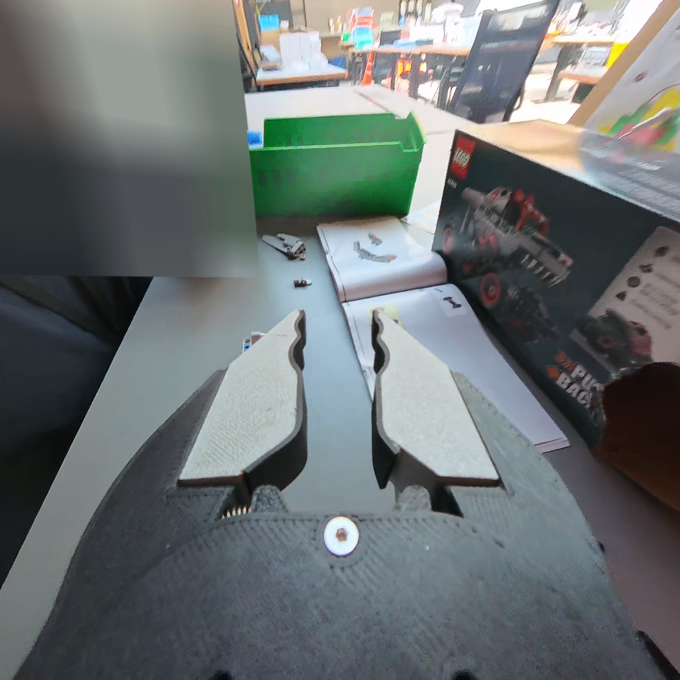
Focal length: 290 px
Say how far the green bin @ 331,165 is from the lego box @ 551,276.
33.0 centimeters.
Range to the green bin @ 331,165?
40.5 centimeters.
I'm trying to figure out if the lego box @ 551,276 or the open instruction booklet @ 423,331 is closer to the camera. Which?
The lego box.
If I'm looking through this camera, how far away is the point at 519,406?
22.4 centimeters.
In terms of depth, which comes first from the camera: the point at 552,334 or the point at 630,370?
The point at 630,370.
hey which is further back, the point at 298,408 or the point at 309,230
The point at 309,230.
